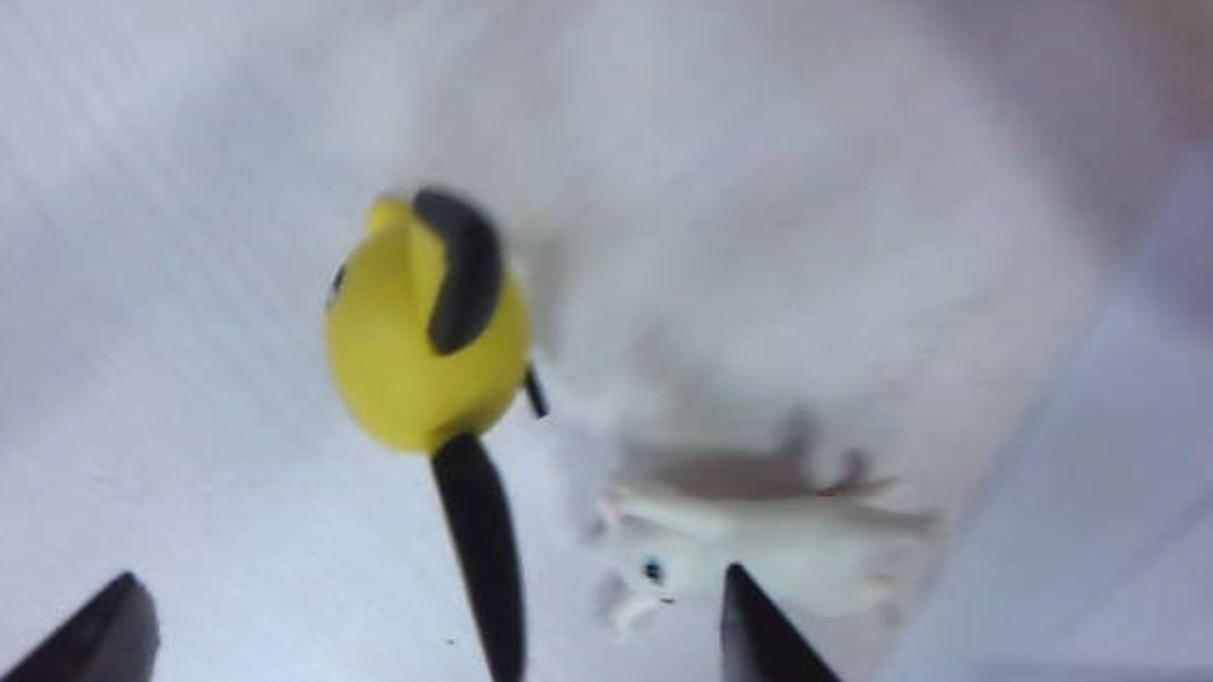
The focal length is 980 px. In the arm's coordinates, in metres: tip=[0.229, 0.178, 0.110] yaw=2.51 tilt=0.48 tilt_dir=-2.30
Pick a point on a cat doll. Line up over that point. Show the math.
Cat doll: at (782, 538)
Going straight down, the gripper lands at: (457, 458)
Gap right in the picture ≈ 0.059 m
Gap up in the picture ≈ -0.032 m
Picture right, in the arm's axes = (cos(yaw), sin(yaw)) = (cos(2.51), sin(2.51)) = (-0.807, 0.590)
Picture up, in the arm's axes = (-sin(yaw), cos(yaw)) = (-0.590, -0.807)
Move = gap right × picture right + gap up × picture up = 0.059 × (-0.807, 0.590) + (-0.032) × (-0.590, -0.807) = (-0.029, 0.061) m
Goal = tip + move = (0.229, 0.178) + (-0.029, 0.061) = (0.200, 0.239) m
Distance to move = √((-0.029)² + 0.061²) = 0.068 m
Lined up already (within 0.02 m)? 0.068 ≥ 0.02, so no
